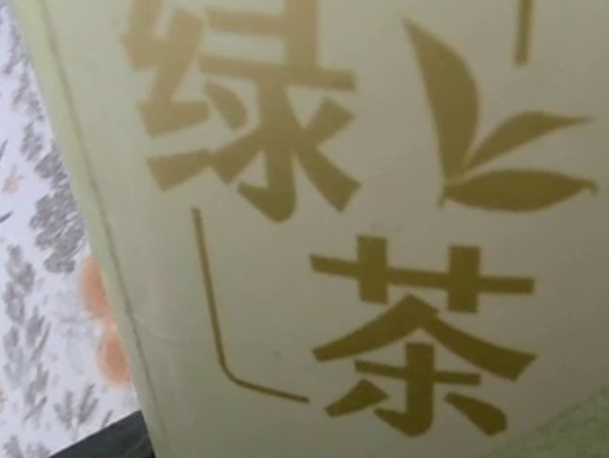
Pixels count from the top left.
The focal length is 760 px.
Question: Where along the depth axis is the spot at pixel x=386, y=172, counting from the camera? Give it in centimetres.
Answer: 4.9 centimetres.

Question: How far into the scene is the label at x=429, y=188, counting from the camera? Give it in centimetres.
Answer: 4.9 centimetres.

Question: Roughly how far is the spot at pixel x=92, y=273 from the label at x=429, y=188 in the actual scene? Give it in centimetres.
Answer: 43.3 centimetres.

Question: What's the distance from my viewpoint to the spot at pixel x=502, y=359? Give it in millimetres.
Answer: 55 millimetres.

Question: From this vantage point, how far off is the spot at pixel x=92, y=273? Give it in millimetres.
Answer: 462 millimetres.

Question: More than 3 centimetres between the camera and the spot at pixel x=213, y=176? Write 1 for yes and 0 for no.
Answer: 1

